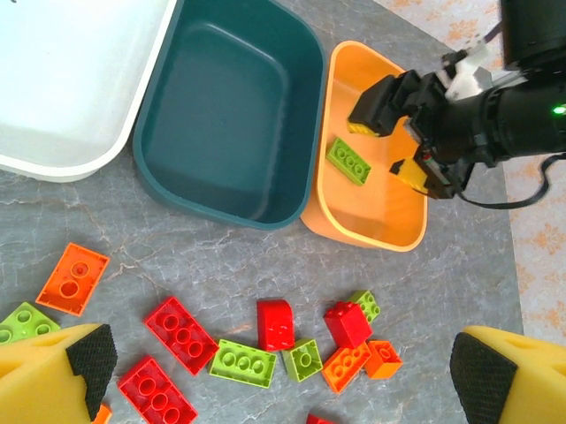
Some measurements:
(1) Looking from the camera, where would a wedge on the smooth orange brick near (69, 287) stop it from drifting sideways into the lime square brick near (303, 362), left or right? Return JSON.
Solution: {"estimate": "right"}
(2) If someone meant to list the lime square brick near (303, 362) and the smooth orange brick near (69, 287) from right to left but mistakenly went left to right, which would they name first, the smooth orange brick near (69, 287) or the lime square brick near (303, 362)? Return JSON.
Solution: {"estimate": "the smooth orange brick"}
(3) If the photo were mistakenly rotated 180 degrees and then flipped left-to-right, which side of centre would the white tub near (77, 57) be on, left or right? Return JSON.
Solution: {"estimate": "left"}
(4) Does the part of the white tub near (77, 57) fall inside the left half of the frame? Return JSON.
Solution: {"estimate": "yes"}
